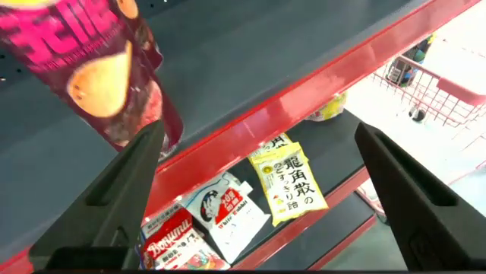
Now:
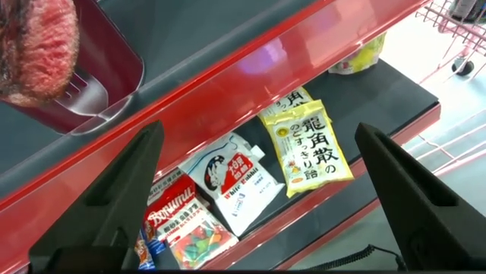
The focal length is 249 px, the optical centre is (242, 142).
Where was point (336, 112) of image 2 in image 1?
[312, 152]
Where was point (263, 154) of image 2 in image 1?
[251, 189]
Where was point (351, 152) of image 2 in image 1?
[326, 186]
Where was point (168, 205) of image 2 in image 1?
[168, 236]
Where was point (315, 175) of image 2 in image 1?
[296, 206]
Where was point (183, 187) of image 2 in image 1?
[181, 219]
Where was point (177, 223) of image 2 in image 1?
[175, 253]
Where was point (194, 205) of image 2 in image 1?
[191, 235]
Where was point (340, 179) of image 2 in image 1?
[317, 208]
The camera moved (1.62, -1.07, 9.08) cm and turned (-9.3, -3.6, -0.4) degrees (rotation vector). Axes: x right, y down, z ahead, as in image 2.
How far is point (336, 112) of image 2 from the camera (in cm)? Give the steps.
Same point in image 1: (312, 152)
Lens distortion: small
With the camera's turn undone = (312, 152) rotated by (9.3, 3.6, 0.4) degrees = (330, 112)
Disparity in x = 330 − 336 = -6 px, too small to triangulate
Depth ≈ 55.4 cm
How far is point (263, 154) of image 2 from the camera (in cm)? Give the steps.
Same point in image 1: (251, 189)
Lens distortion: small
With the camera's turn undone = (251, 189) rotated by (9.3, 3.6, 0.4) degrees = (266, 148)
Disparity in y = 148 − 154 = -6 px, too small to triangulate
Depth ≈ 53.1 cm
